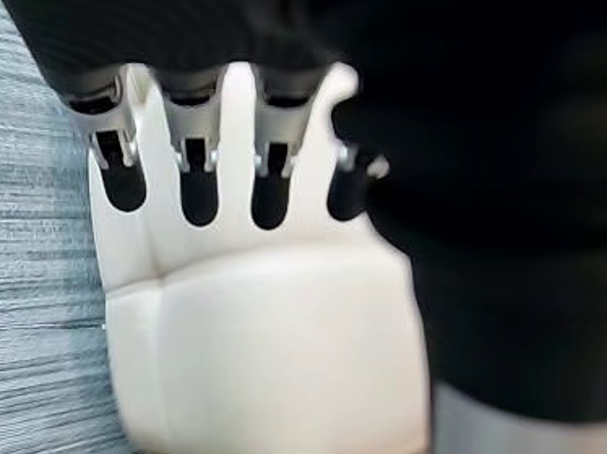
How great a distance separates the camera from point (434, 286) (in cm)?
6.4

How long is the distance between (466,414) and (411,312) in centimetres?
41.5

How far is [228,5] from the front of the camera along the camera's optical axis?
72 millimetres

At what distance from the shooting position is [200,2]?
7.1 centimetres

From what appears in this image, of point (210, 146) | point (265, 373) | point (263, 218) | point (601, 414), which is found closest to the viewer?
point (601, 414)

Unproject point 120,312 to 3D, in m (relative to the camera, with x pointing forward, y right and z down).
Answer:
(0.599, -0.223, 0.104)

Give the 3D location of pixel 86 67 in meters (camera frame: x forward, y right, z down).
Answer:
(0.089, -0.037, -0.027)

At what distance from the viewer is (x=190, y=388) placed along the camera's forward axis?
47.5cm

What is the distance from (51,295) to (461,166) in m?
0.668

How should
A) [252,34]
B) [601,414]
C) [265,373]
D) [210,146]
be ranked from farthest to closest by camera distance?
[265,373] > [210,146] > [252,34] > [601,414]

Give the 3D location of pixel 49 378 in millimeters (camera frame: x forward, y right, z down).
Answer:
(604, -321, 191)

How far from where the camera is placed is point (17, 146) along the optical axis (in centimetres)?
63.5

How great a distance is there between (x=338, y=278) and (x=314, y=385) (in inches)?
3.59

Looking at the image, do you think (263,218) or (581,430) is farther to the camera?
(263,218)

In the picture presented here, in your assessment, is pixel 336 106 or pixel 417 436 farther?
pixel 417 436

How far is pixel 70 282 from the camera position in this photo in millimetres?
643

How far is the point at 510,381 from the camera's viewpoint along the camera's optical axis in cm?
6.0

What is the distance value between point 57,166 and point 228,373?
0.406 meters

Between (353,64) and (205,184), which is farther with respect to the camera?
(205,184)

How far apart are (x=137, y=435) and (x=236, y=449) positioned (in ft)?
0.770

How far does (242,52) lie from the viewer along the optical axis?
84mm

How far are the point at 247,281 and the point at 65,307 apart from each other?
0.349 m

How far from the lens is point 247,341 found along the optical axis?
408 millimetres
